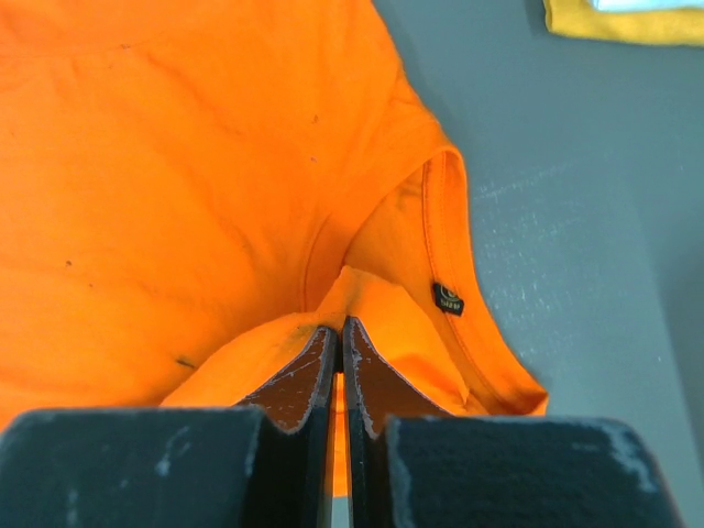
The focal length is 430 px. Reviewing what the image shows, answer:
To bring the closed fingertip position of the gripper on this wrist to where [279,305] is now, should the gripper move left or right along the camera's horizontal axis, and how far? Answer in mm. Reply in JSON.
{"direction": "left", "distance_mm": 37}

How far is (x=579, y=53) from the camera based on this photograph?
211 mm

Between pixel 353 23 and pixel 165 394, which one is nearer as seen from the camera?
pixel 353 23

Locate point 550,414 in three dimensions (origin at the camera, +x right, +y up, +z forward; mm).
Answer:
(115, -85, 248)

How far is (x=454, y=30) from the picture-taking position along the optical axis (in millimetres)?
213

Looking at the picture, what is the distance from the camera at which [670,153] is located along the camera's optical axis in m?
0.216

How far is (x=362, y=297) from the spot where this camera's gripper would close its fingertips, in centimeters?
1.5

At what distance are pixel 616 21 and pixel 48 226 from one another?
31.3 cm

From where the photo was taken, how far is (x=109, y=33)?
0.734 ft

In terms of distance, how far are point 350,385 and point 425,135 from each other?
0.150 meters

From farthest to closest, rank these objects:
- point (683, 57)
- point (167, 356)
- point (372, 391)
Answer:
point (167, 356) > point (683, 57) > point (372, 391)

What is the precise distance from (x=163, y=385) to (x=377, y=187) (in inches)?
6.92

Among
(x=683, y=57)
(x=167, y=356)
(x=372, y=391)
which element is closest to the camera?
(x=372, y=391)

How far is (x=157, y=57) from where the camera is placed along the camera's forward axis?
22.5 centimetres

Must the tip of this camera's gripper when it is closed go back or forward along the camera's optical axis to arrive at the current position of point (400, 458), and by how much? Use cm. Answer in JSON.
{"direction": "back", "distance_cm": 11.7}

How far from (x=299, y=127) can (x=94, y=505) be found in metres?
0.215

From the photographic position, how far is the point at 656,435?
245 mm

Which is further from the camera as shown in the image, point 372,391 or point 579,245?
point 579,245

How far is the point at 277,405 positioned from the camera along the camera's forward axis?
3.03 inches

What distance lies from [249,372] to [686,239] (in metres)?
0.230

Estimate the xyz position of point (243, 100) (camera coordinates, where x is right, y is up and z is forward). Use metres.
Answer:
(-0.057, 0.088, 0.225)

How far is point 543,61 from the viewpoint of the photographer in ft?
0.698

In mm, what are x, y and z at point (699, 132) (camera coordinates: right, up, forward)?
(174, 68, 213)

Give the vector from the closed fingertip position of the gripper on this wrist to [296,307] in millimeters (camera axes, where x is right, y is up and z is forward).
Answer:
(-28, -3, 98)

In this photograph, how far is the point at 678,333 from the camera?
9.19 inches

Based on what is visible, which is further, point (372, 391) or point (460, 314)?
point (460, 314)

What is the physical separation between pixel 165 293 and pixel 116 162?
7.8cm
